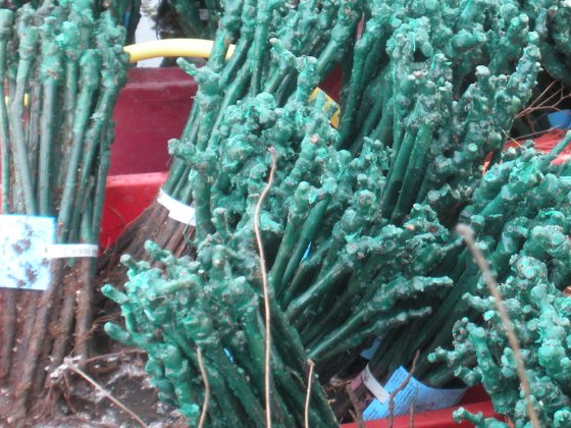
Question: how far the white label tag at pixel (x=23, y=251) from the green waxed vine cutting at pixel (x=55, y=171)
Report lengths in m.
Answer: 0.07 m.

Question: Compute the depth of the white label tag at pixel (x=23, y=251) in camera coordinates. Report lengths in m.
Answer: 1.13 m.

